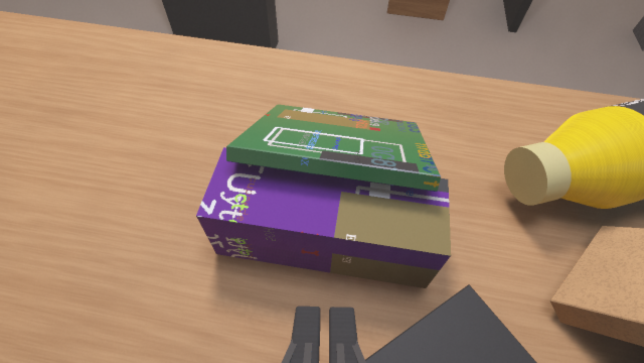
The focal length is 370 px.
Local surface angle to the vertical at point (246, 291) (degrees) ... 90°
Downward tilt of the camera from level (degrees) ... 56°
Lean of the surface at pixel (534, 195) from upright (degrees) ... 0°
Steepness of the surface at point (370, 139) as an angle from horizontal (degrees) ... 32°
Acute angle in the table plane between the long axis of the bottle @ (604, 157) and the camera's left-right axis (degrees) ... 15°
